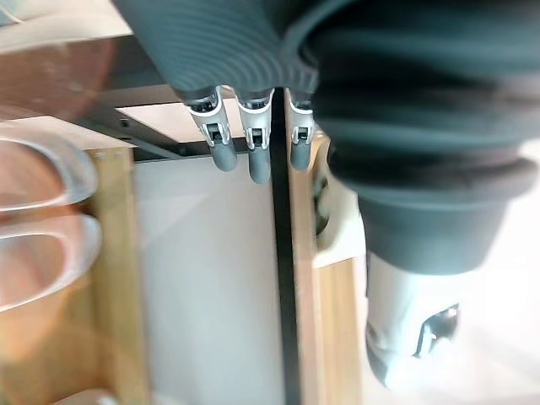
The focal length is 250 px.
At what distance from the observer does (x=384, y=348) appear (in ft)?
0.248

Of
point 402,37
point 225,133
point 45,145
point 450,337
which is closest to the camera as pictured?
point 402,37

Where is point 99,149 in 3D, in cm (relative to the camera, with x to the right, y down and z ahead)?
(-25.4, -8.7, 36.0)

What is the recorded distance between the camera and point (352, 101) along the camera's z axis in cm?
4.4

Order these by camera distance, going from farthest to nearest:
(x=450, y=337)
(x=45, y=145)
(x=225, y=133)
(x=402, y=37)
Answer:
(x=45, y=145), (x=225, y=133), (x=450, y=337), (x=402, y=37)

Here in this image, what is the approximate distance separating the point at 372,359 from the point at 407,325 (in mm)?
23

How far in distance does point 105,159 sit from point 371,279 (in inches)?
16.21

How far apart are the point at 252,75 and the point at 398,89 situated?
31mm

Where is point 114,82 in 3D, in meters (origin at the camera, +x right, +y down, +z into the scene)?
(-0.093, -0.073, 0.144)

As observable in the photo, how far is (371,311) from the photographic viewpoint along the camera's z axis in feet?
0.246

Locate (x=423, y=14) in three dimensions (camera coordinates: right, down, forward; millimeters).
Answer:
(19, -26, 33)

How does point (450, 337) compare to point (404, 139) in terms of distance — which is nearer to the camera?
point (404, 139)

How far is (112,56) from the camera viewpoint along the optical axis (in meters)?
0.139

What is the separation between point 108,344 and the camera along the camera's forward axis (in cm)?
37.7

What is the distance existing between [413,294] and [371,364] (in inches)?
1.56

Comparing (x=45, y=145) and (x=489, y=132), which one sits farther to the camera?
(x=45, y=145)

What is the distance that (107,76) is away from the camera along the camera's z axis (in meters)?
0.142

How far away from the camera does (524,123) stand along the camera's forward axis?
41 millimetres

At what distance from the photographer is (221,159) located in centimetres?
15.2

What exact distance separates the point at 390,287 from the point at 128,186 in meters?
0.402

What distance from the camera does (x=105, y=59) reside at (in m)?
0.139

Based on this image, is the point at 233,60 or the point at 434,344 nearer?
the point at 233,60
